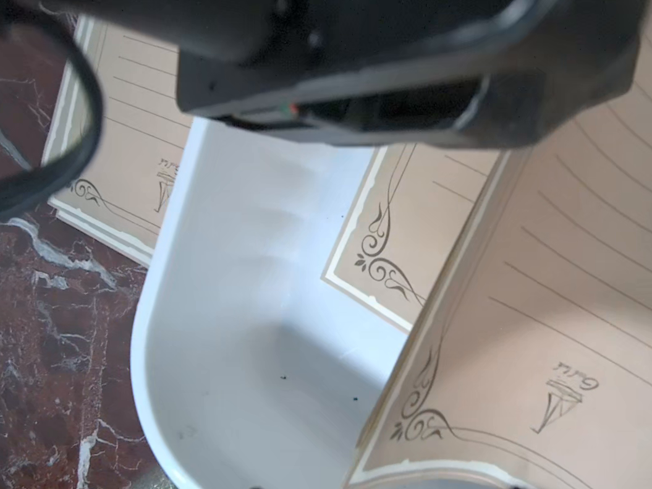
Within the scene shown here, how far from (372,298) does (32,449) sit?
28.5 centimetres

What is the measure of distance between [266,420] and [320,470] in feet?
0.110

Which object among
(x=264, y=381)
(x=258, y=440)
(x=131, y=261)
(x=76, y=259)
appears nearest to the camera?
(x=258, y=440)

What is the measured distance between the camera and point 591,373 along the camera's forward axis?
0.505 feet

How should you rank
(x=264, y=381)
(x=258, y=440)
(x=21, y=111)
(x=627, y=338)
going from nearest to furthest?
(x=627, y=338) → (x=258, y=440) → (x=264, y=381) → (x=21, y=111)

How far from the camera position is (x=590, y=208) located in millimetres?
156

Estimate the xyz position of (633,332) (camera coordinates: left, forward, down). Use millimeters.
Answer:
(-122, 148, 33)

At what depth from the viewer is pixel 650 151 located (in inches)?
5.80

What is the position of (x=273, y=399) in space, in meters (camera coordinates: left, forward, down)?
(0.024, 0.208, 0.072)

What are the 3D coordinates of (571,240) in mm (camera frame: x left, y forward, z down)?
(-102, 159, -1)

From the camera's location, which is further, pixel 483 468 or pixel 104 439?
pixel 104 439

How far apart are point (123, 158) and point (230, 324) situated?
142 mm

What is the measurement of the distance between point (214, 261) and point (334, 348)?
0.234ft

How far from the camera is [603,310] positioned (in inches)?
6.02

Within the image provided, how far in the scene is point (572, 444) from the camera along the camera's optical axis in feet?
0.512

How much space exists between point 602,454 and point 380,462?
0.091 meters

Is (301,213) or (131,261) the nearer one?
(301,213)

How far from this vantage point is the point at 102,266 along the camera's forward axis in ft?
0.970

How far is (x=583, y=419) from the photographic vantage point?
0.507ft

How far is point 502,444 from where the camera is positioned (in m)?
0.168

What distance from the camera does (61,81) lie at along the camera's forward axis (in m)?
0.316

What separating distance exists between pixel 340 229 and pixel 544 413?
0.401ft

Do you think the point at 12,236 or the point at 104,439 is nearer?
the point at 104,439
